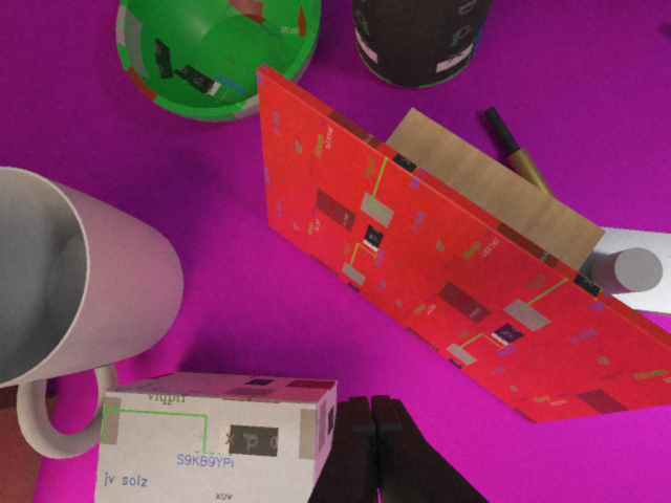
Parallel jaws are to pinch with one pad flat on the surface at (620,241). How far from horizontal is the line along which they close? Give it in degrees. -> 90
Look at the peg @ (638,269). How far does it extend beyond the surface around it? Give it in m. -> 0.023
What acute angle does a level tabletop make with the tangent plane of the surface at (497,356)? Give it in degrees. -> 69
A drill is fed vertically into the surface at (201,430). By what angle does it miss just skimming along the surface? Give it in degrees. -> 90
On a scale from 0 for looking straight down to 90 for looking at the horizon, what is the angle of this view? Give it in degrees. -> 11
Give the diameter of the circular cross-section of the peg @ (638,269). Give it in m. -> 0.020
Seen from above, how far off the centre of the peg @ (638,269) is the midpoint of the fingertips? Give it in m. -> 0.127
